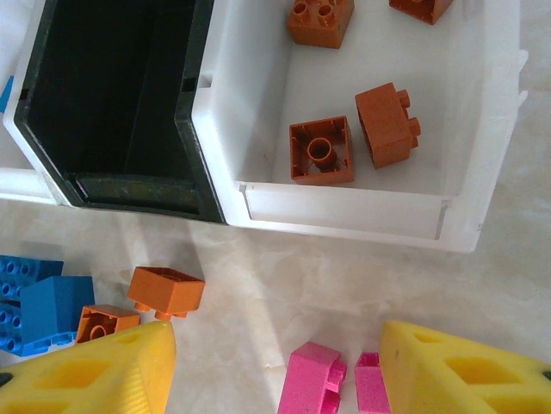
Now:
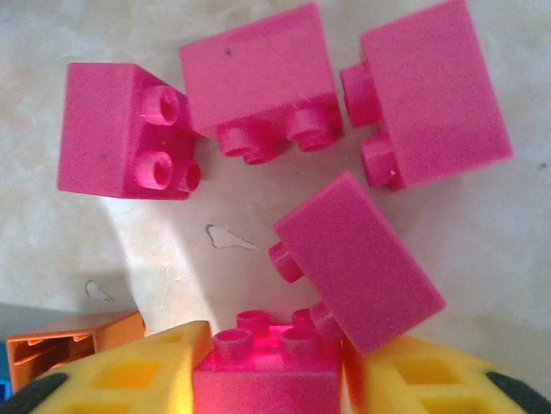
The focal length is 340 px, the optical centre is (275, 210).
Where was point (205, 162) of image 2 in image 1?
[341, 390]
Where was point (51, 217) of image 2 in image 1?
[234, 395]
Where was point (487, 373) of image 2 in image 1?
on the gripper
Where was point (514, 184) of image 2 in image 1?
out of view
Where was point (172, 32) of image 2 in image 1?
[328, 304]
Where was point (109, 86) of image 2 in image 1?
[314, 373]
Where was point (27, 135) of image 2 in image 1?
[225, 338]
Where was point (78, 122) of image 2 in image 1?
[294, 387]
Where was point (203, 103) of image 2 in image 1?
[366, 401]
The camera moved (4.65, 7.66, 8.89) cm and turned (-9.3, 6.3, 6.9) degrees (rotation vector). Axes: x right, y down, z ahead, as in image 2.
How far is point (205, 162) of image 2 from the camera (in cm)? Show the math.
Match in image 1: (341, 390)
Lens distortion: small
Corrected for the turn = (341, 390) rotated by (9.3, -6.3, -6.9) degrees = (316, 316)
Shift in y = 316 - 162 = 154 px
Pixels from centre = 316 - 210 = 106 px
Depth = (focal length * move down - pixels from centre * move ahead) / shift = (340 * 7.66 - 106 * 8.89) / 154 = (2604.4 - 942.34) / 154 = 1662.06 / 154 = 10.8 cm
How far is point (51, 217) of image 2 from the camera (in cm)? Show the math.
Match in image 1: (234, 395)
Lens distortion: small
Corrected for the turn = (234, 395) rotated by (9.3, -6.3, -6.9) degrees = (218, 336)
Shift in x = 218 - 51 = 167 px
Pixels from centre = 218 - 275 = -57 px
Depth = (focal length * move right - pixels from centre * move ahead) / shift = (340 * 4.65 - (-57) * 8.89) / 167 = (1581 - (-506.73)) / 167 = 2087.73 / 167 = 12.5 cm
